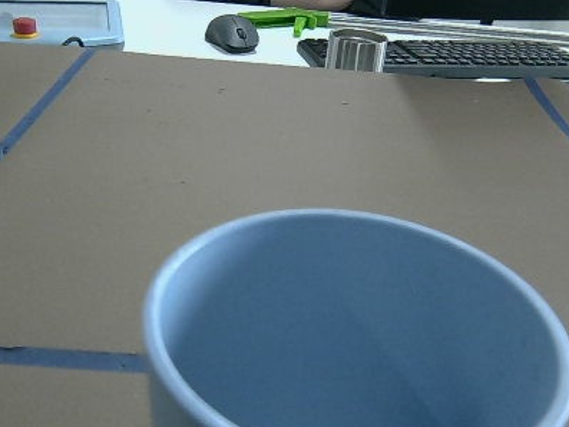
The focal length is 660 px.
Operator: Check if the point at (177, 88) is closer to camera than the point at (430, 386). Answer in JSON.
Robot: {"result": false}
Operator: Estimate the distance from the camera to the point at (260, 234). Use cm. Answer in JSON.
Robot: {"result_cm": 14.6}
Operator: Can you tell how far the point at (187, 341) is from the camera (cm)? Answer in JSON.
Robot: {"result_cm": 14.0}
